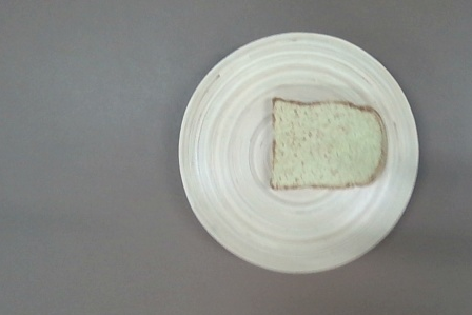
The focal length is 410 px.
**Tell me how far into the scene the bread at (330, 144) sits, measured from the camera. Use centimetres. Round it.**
51 cm, roughly.

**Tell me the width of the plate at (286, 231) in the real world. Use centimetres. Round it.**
Maybe 30 cm.

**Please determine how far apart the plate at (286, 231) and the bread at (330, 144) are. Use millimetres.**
Straight line: 131 mm.

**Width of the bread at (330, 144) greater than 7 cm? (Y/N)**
Y

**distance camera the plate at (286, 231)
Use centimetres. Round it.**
Depth: 56 cm.

